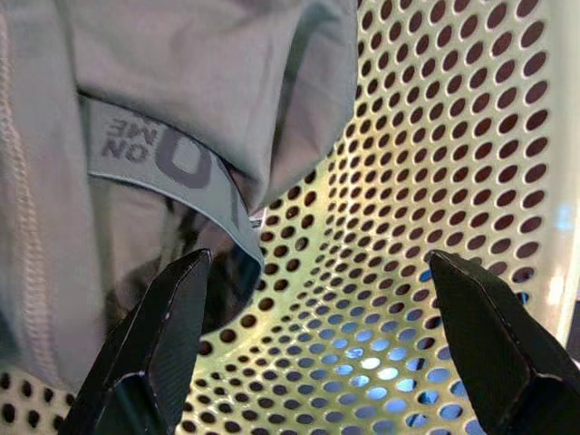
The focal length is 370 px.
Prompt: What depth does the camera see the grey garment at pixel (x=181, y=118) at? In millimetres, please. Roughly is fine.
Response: 124 millimeters

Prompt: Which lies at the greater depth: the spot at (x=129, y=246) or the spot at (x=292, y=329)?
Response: the spot at (x=292, y=329)

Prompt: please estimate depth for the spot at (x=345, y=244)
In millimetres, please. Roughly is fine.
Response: 243 millimeters

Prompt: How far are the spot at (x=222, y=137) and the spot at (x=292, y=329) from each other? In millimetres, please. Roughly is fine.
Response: 135 millimeters

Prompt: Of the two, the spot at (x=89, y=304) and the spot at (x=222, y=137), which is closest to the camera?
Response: the spot at (x=89, y=304)

